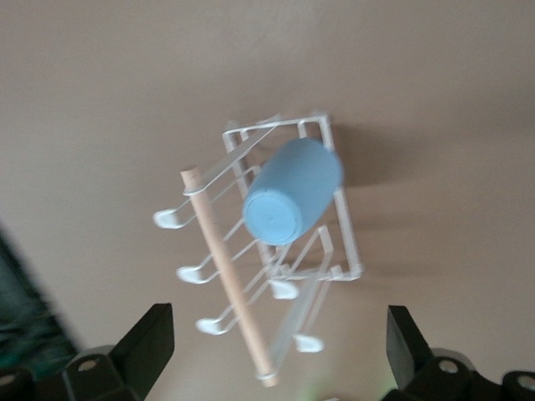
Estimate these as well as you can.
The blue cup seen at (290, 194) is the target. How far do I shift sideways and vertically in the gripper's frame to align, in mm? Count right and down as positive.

1, -47

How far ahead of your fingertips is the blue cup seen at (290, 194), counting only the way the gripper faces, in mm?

127

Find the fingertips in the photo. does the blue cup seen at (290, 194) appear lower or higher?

higher

